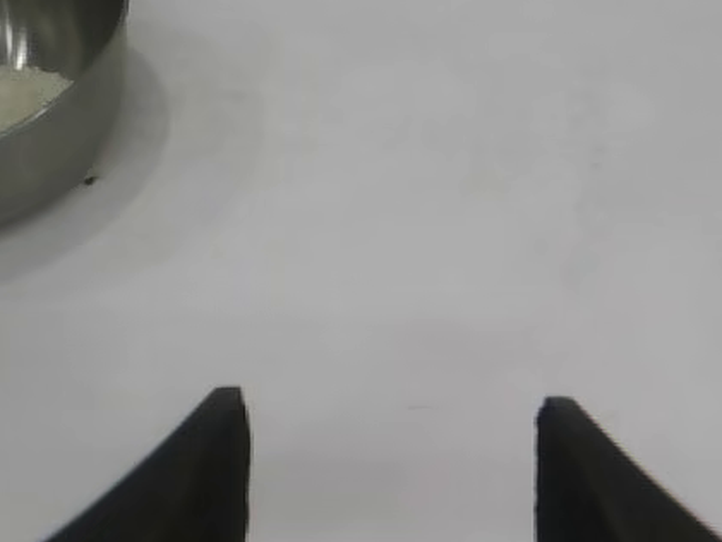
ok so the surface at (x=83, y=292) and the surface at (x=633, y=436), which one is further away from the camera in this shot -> the surface at (x=83, y=292)
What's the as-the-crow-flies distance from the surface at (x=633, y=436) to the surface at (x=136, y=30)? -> 373 millimetres
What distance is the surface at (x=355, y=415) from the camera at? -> 372 millimetres
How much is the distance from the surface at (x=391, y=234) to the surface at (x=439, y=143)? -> 68 millimetres
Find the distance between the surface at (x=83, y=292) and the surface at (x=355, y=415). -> 145 millimetres
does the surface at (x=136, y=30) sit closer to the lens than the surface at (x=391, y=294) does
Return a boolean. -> false
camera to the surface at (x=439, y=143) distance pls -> 469 millimetres
